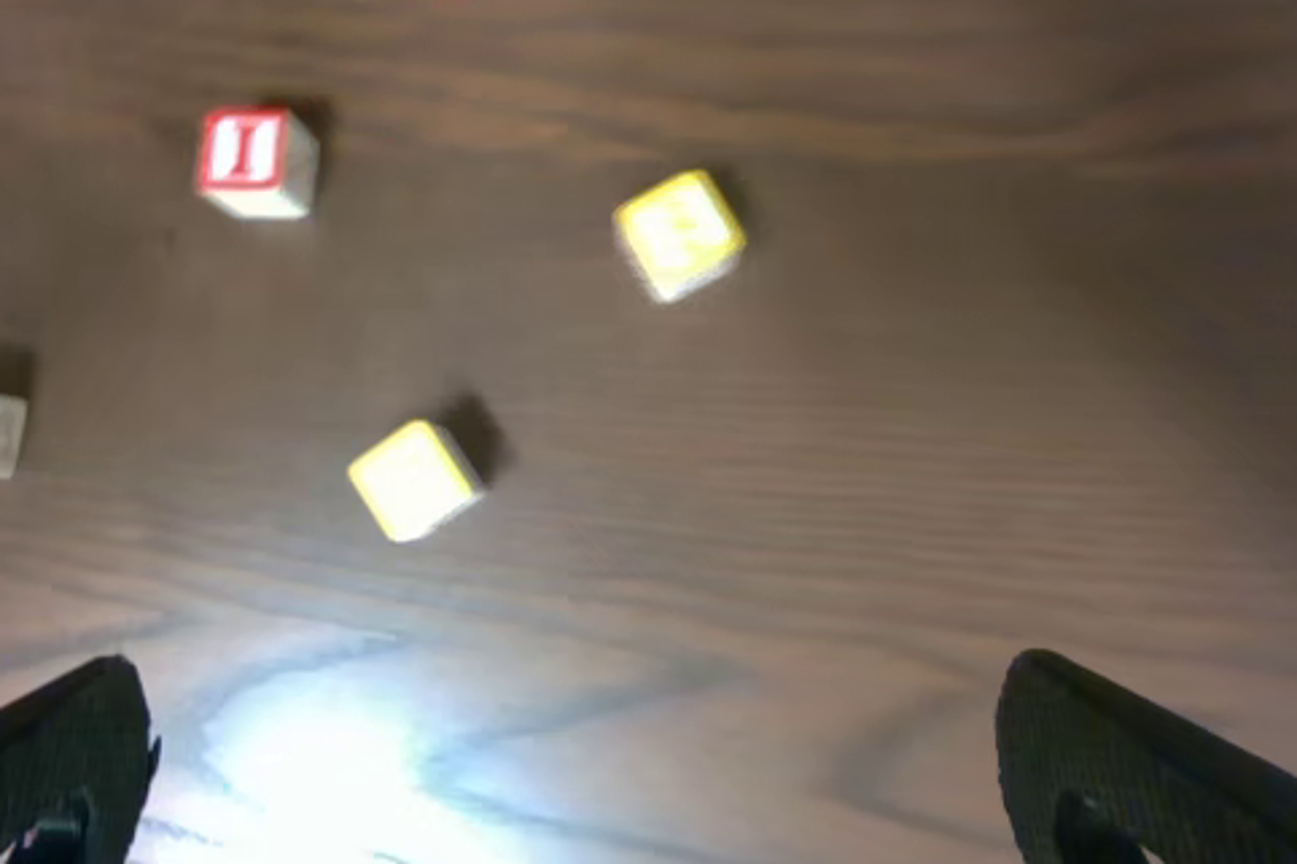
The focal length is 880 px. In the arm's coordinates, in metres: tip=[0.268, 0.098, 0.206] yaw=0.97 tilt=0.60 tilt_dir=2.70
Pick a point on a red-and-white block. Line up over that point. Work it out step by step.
Red-and-white block: pixel (259, 146)
Where the gripper would land: (626, 601)
Gap right in the image ≈ -0.126 m
Gap up in the image ≈ 0.157 m
Image right, in the arm's axes = (cos(yaw), sin(yaw)) = (cos(0.97), sin(0.97)) = (0.565, 0.825)
Image up, in the arm's axes = (-sin(yaw), cos(yaw)) = (-0.825, 0.565)
Move = gap right * image right + gap up * image up = -0.126 * (0.565, 0.825) + 0.157 * (-0.825, 0.565) = (-0.201, -0.015) m
Target = tip + move = (0.268, 0.098) + (-0.201, -0.015) = (0.067, 0.083) m
Distance to move = sqrt((-0.201)^2 + (-0.015)^2) = 0.202 m
Lined up to begin with (within 0.02 m)? 0.202 >= 0.02, so no
